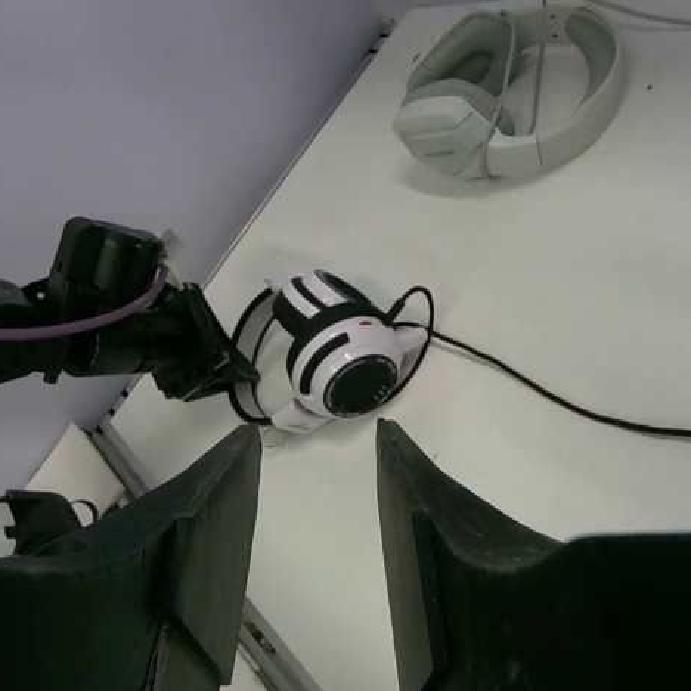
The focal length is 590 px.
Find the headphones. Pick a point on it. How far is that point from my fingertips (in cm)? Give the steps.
Where the fingertips would meet: at (317, 434), depth ≈ 14.9 cm
Headphones: at (455, 124), depth ≈ 51.0 cm
Forward = object depth - fingertip depth = 51.0 - 14.9 = 36.1 cm
Right of the fingertips ≈ 10.8 cm
Down from the fingertips ≈ -22.4 cm
Distance = √(forward² + right² + down²) = √(36.1² + 10.8² + (-22.4)²) = 43.8 cm
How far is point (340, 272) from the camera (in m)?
0.628
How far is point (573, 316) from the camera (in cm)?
44.9
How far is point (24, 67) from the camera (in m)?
0.625
